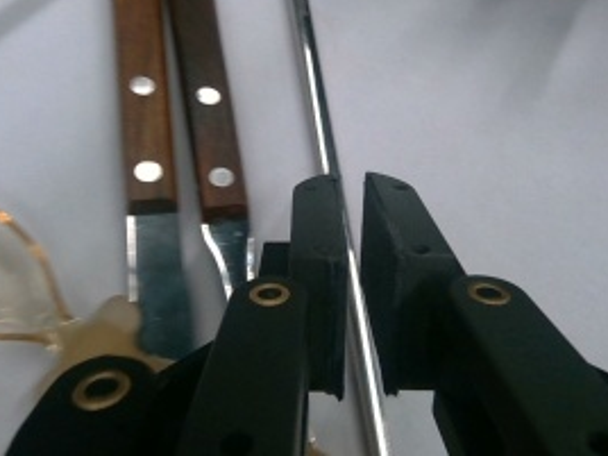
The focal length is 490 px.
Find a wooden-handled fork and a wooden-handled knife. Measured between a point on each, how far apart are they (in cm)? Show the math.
Wooden-handled fork: pixel (200, 82), depth ≈ 14.5 cm
Wooden-handled knife: pixel (141, 71), depth ≈ 14.3 cm
Offset in the image plane ≈ 1.7 cm
Depth offset = 14.5 − 14.3 = 0.2 cm
Total distance = √(offset in the image plane² + depth offset²) = √(1.7² + 0.2²) = 1.7 cm
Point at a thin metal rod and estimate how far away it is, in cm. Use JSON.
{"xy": [311, 60], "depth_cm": 16.9}
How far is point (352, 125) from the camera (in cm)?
16.1
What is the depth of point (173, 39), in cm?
15.5
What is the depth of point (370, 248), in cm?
9.3
